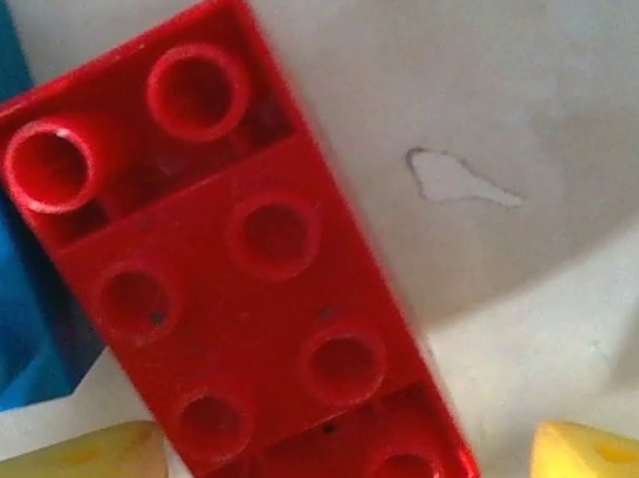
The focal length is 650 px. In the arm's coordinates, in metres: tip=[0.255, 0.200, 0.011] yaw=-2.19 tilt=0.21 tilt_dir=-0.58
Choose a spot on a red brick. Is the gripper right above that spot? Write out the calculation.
Red brick: pixel (229, 285)
Where the gripper would land: (350, 454)
Error right in the picture ≈ -0.013 m
Error up in the picture ≈ 0.032 m
Picture right, in the arm's axes = (cos(yaw), sin(yaw)) = (cos(-2.19), sin(-2.19)) = (-0.580, -0.814)
Picture up, in the arm's axes = (-sin(yaw), cos(yaw)) = (0.814, -0.580)
Move = error right × picture right + error up × picture up = -0.013 × (-0.580, -0.814) + 0.032 × (0.814, -0.580) = (0.034, -0.008) m
Target = tip + move = (0.255, 0.200) + (0.034, -0.008) = (0.289, 0.192) m
Length of the move = √(0.034² + (-0.008)²) = 0.035 m
Lined up (within 0.02 m)? 0.035 ≥ 0.02, so no
